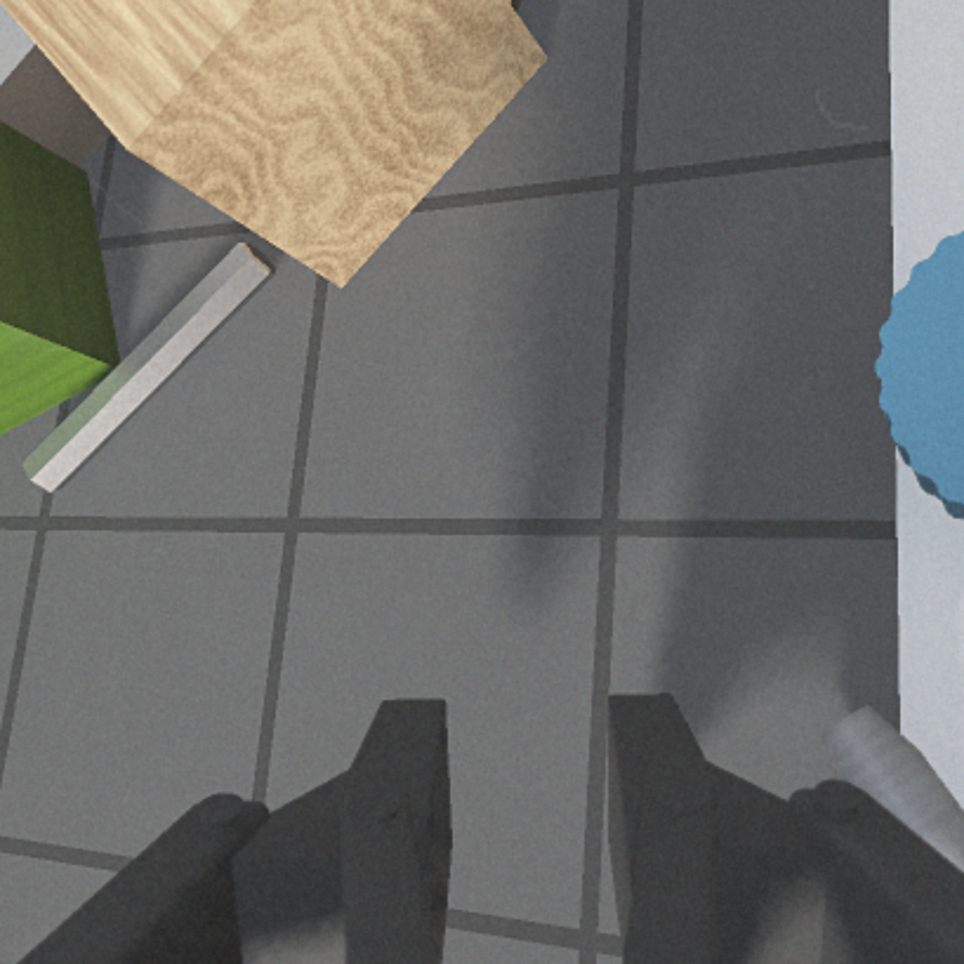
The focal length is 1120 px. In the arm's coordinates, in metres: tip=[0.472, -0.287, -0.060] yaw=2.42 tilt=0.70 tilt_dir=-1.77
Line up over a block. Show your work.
Block: at (267, 24)
Going straight down, the gripper lands at: (580, 767)
Gap right in the image ≈ -0.021 m
Gap up in the image ≈ 0.092 m
Image right, in the arm's axes = (cos(yaw), sin(yaw)) = (cos(2.42), sin(2.42)) = (-0.751, 0.661)
Image up, in the arm's axes = (-sin(yaw), cos(yaw)) = (-0.661, -0.751)
Move = gap right × image right + gap up × image up = -0.021 × (-0.751, 0.661) + 0.092 × (-0.661, -0.751) = (-0.045, -0.083) m
Goal = tip + move = (0.472, -0.287) + (-0.045, -0.083) = (0.427, -0.370) m
Length of the move = √((-0.045)² + (-0.083)²) = 0.094 m
Lined up already (within 0.02 m)? 0.094 ≥ 0.02, so no
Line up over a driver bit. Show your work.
Driver bit: at (149, 366)
Going straight down, the gripper lands at: (580, 767)
Gap right in the image ≈ -0.072 m
Gap up in the image ≈ 0.066 m
Image right, in the arm's axes = (cos(yaw), sin(yaw)) = (cos(2.42), sin(2.42)) = (-0.751, 0.661)
Image up, in the arm's axes = (-sin(yaw), cos(yaw)) = (-0.661, -0.751)
Move = gap right × image right + gap up × image up = -0.072 × (-0.751, 0.661) + 0.066 × (-0.661, -0.751) = (0.010, -0.097) m
Goal = tip + move = (0.472, -0.287) + (0.010, -0.097) = (0.482, -0.384) m
Length of the move = √(0.010² + (-0.097)²) = 0.098 m
Lined up already (within 0.02 m)? 0.098 ≥ 0.02, so no
